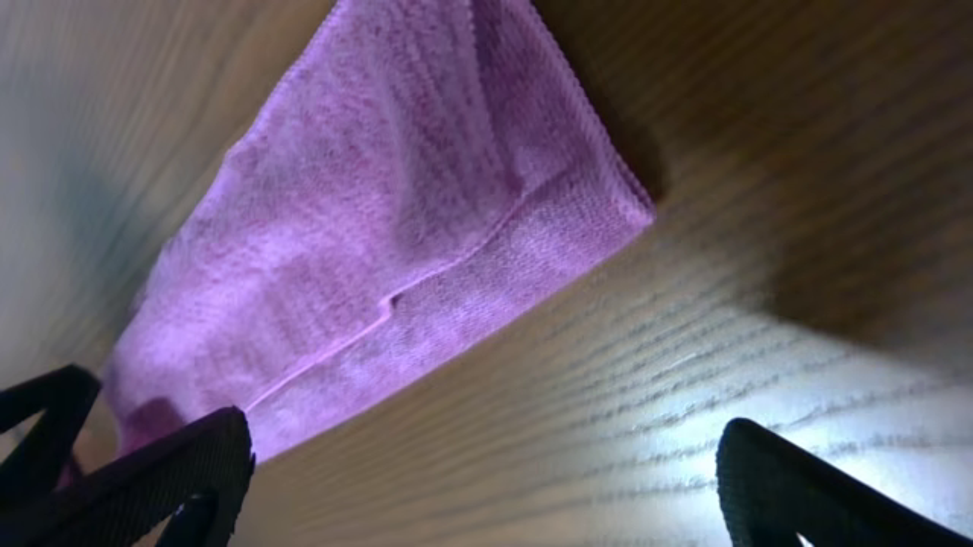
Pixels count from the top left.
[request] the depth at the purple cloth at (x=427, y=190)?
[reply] The camera is 13.8 centimetres from the purple cloth at (x=427, y=190).
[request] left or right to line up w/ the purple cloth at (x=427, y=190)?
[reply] It's left for the purple cloth at (x=427, y=190).
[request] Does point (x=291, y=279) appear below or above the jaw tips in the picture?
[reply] In the picture, point (x=291, y=279) is above the jaw tips.
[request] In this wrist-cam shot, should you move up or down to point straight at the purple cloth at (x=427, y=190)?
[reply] It's up.
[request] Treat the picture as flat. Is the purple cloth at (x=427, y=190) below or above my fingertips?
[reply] In the picture, the purple cloth at (x=427, y=190) is above the fingertips.
